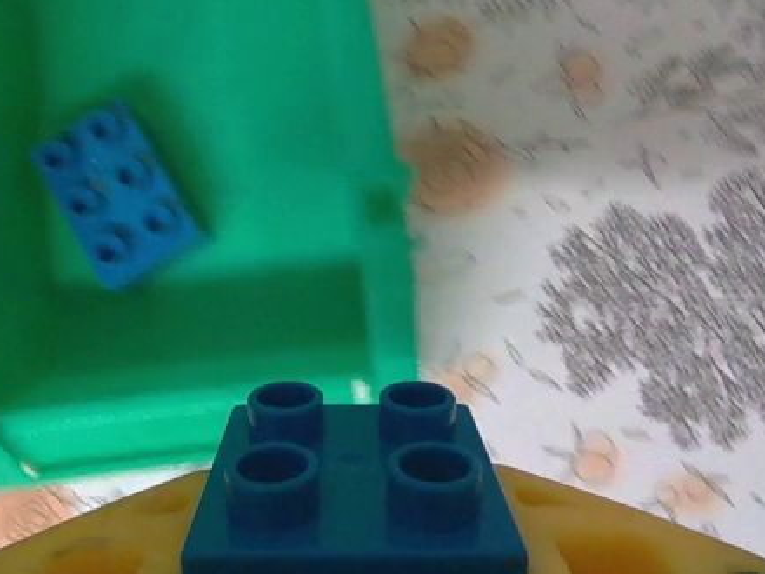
### If you measured the flat blue block at pixel (119, 193) with a tape, what would you get along its longest side?
[a] 5.0 centimeters
[b] 8.2 centimeters
[a]

### Estimate the flat blue block at pixel (119, 193)'s real width, not how big it looks in the image.
[a] 3.2 centimeters
[b] 13.6 centimeters
[c] 6.6 centimeters
[a]

### Distance of the flat blue block at pixel (119, 193) from the lens?
[a] 9.6 centimeters
[b] 19.8 centimeters
[b]

### Looking at this photo, what's the depth of the dark blue block at pixel (355, 524)?
[a] 12.6 centimeters
[b] 6.8 centimeters
[b]

